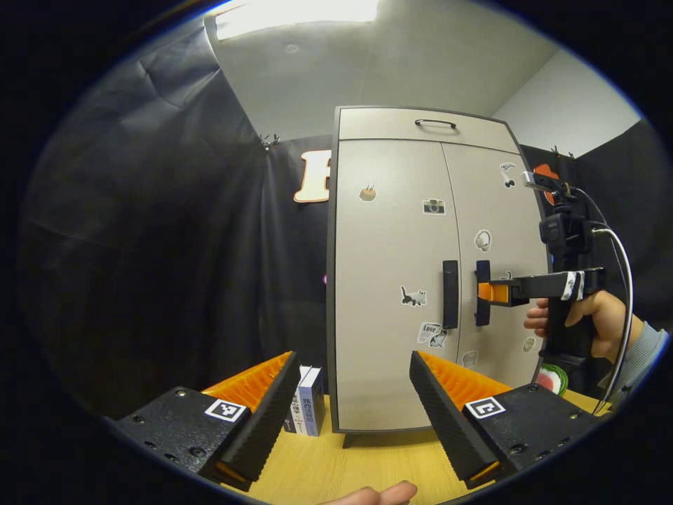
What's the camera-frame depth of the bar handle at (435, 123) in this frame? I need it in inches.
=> It's about 18.5 in away.
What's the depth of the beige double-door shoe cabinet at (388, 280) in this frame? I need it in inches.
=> It's about 16.2 in away.
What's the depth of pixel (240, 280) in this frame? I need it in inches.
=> It's about 31.0 in away.
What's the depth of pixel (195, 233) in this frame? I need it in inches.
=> It's about 21.4 in away.
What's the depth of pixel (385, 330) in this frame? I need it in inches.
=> It's about 15.6 in away.
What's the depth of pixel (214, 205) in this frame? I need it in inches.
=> It's about 24.8 in away.
